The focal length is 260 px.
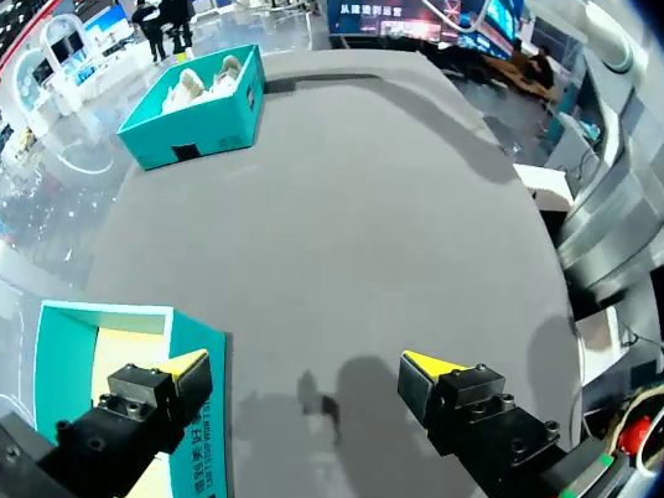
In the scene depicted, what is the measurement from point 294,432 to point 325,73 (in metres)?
0.900

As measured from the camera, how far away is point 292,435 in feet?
0.905

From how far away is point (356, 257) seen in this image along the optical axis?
0.396 metres

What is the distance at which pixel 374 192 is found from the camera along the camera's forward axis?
0.454 m

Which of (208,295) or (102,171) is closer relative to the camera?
(208,295)

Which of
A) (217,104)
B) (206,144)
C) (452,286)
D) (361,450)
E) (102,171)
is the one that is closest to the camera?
(361,450)

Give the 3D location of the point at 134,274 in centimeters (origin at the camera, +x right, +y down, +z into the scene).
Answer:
(-36.7, 4.4, 38.7)

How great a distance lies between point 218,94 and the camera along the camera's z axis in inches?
19.28

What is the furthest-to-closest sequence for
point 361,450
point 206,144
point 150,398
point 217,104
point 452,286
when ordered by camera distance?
point 206,144 > point 217,104 > point 452,286 > point 361,450 > point 150,398

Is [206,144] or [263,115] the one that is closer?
[206,144]

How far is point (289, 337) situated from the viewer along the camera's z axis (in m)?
0.340

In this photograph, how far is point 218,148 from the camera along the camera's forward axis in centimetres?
50.8

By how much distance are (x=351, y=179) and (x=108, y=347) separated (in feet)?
1.784

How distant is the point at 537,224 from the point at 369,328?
0.416 m

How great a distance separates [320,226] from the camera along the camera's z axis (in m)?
0.422

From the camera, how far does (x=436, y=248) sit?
40.0cm

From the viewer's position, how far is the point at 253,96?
53.3 centimetres

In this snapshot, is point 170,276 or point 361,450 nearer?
point 361,450

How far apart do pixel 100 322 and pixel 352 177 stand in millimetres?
511

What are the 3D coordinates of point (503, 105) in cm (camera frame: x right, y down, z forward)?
(186.5, -155.0, 205.8)

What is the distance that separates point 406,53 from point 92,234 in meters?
1.226

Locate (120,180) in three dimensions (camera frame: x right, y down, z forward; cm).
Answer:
(-56.2, -19.5, 51.9)

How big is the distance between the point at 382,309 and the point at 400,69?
80.3 cm
